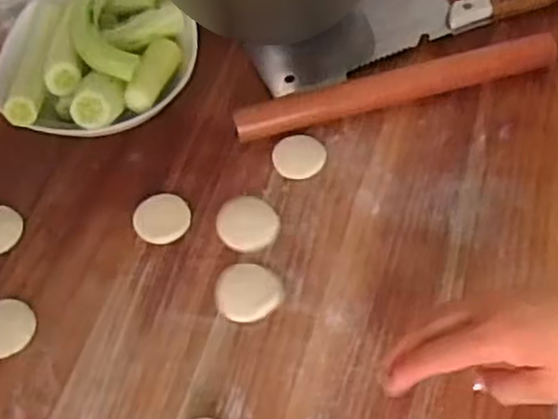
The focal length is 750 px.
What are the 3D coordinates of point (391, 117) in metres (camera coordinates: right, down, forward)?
(0.096, -0.079, 0.639)

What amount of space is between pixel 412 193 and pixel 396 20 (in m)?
0.201

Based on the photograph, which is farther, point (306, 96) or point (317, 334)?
point (306, 96)

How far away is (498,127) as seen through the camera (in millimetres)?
629

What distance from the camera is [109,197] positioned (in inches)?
24.38

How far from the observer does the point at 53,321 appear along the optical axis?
55.9 centimetres

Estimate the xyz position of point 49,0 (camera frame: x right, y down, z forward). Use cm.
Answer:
(-20.8, -18.9, 67.4)

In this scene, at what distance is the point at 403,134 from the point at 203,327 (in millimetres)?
234

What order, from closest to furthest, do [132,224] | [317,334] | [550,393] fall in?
1. [550,393]
2. [317,334]
3. [132,224]

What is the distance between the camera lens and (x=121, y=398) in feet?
1.718

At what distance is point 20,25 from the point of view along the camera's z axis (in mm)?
640

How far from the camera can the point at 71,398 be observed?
0.523 metres

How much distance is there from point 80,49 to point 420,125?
288 millimetres

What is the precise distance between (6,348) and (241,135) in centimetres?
24.7

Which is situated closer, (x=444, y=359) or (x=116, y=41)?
(x=444, y=359)

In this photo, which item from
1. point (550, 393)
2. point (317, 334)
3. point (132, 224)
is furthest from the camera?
point (132, 224)

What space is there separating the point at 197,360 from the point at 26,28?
32.3 centimetres

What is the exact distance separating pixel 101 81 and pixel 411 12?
0.988ft

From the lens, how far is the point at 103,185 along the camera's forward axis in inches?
24.48

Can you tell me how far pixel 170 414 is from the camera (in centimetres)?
51.5

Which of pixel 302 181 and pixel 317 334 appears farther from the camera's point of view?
pixel 302 181

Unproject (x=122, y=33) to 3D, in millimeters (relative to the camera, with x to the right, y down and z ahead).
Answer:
(-134, -152, 643)

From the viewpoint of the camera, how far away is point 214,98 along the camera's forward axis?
0.671 meters
